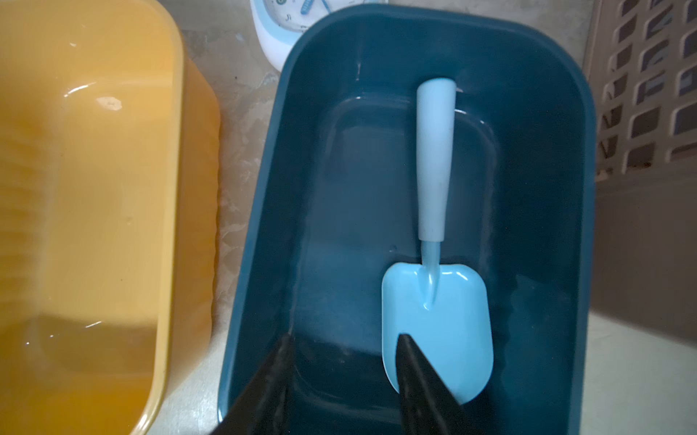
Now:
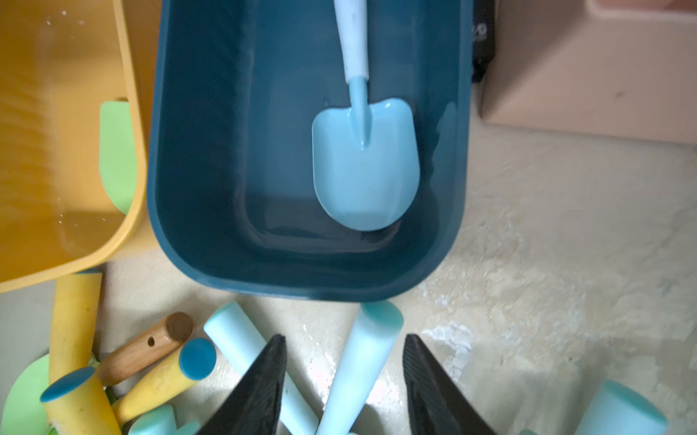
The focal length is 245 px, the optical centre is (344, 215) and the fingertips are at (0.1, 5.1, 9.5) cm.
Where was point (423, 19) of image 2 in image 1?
[499, 191]
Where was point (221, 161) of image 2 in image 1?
[279, 305]
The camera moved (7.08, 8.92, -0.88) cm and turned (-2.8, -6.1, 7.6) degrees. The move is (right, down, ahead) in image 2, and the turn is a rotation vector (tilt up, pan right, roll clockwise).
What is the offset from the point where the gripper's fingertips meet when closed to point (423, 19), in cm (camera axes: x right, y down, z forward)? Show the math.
In image 1: (499, 191)
Lens distortion: small, but non-square pixels can throw off triangulation
Depth by eye ≈ 17.4 cm
Right of the camera ≈ 5.7 cm
Down from the camera ≈ -13.0 cm
Offset = (right, down, depth) − fingertips = (5.7, -13.0, 17.4) − (0.1, 5.1, 9.5) = (5.6, -18.1, 7.9) cm
Between the fingers? no
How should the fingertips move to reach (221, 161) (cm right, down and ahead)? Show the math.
In image 1: (279, 305)
Lens distortion: small
Corrected for the turn = (279, 305) rotated by (2.8, 6.1, -7.6) degrees = (318, 296)
Disparity in y = 296 − 161 = 135 px
Pixels from centre = 296 − 215 = 81 px
Depth = (focal length × move down − pixels from centre × move ahead) / disparity = (245 × 8.92 − 81 × (-0.88)) / 135 = (2185.4 − (-71.28)) / 135 = 2256.68 / 135 = 16.7 cm
Right of the camera ≈ -8.4 cm
Down from the camera ≈ -3.5 cm
Offset = (right, down, depth) − fingertips = (-8.4, -3.5, 16.7) − (0.1, 5.1, 9.5) = (-8.5, -8.6, 7.2) cm
Between the fingers? no
